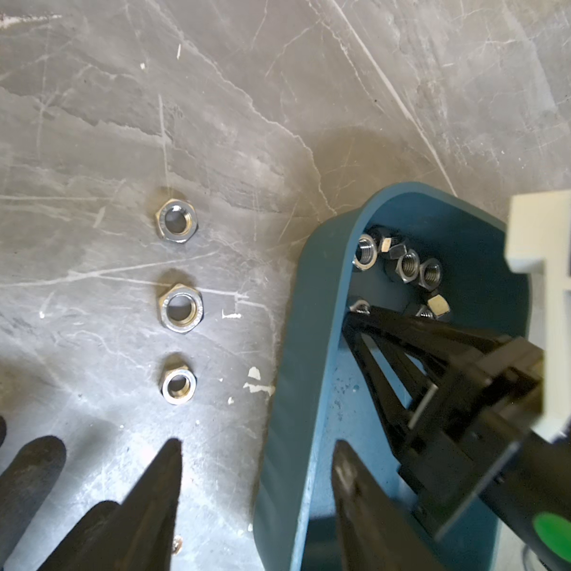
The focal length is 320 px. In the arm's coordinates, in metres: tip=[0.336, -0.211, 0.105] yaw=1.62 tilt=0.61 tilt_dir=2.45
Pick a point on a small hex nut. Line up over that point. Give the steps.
Small hex nut: pixel (174, 207)
Where the gripper would land: (182, 369)
Gap right in the picture ≈ -0.003 m
Gap up in the picture ≈ 0.083 m
Picture right, in the arm's axes = (cos(yaw), sin(yaw)) = (cos(1.62), sin(1.62)) = (-0.049, 0.999)
Picture up, in the arm's axes = (-sin(yaw), cos(yaw)) = (-0.999, -0.049)
Move = gap right × picture right + gap up × picture up = -0.003 × (-0.049, 0.999) + 0.083 × (-0.999, -0.049) = (-0.083, -0.007) m
New position = tip + move = (0.336, -0.211) + (-0.083, -0.007) = (0.253, -0.218) m
Length of the move = √((-0.083)² + (-0.007)²) = 0.083 m
Lined up before moving (within 0.02 m)? 0.083 ≥ 0.02, so no
